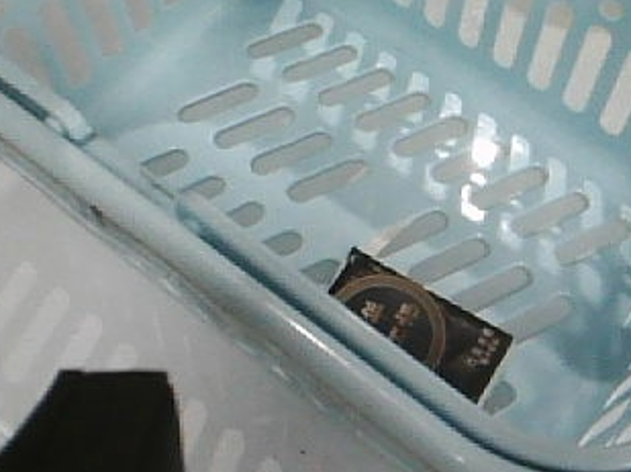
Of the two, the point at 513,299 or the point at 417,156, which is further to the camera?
the point at 417,156

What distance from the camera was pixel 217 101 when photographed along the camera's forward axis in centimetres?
46.3

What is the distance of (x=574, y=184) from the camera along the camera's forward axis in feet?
1.449

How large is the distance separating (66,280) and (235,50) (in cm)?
13.2

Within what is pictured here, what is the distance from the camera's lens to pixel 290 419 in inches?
16.00

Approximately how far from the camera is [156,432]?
10.5 cm

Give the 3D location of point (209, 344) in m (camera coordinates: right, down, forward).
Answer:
(-0.043, 0.044, 0.421)

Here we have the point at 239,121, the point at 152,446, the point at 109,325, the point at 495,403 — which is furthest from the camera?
the point at 239,121

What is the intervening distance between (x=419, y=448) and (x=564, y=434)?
196mm

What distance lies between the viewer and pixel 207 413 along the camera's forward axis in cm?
40.9

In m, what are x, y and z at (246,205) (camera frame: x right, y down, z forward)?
(-0.030, -0.013, 0.439)

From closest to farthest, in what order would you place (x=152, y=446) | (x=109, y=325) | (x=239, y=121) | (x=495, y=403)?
(x=152, y=446), (x=495, y=403), (x=109, y=325), (x=239, y=121)

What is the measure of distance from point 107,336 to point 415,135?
15.9 cm

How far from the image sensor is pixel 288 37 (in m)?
0.480

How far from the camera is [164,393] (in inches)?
4.29

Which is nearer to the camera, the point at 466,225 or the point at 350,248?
the point at 350,248

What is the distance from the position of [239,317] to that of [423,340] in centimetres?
16.4

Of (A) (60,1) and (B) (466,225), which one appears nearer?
(A) (60,1)

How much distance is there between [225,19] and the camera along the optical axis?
48.2cm

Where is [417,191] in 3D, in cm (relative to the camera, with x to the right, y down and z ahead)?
(4.5, -2.0, 44.2)

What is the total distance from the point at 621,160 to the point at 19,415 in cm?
27.1

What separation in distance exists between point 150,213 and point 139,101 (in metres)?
0.232

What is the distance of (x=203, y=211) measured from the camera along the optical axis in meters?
0.240
